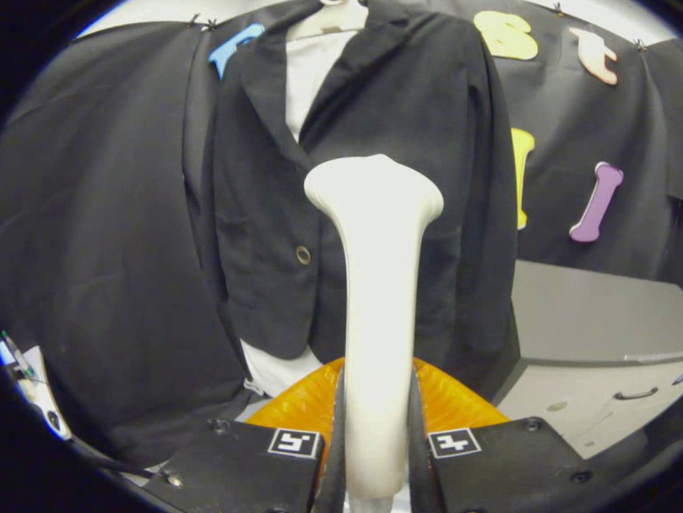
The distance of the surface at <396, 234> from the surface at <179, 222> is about 97.7 centimeters.
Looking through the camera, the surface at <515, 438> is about 5.1 centimeters away.
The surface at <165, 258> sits 85.4 centimeters from the camera.
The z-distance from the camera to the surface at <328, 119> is 27.9 centimeters.
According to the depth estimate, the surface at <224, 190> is 36.9 centimeters from the camera.
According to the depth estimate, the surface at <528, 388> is 24.0 centimeters from the camera.
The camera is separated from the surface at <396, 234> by 14.2 centimeters.
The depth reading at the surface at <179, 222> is 87.1 centimeters.
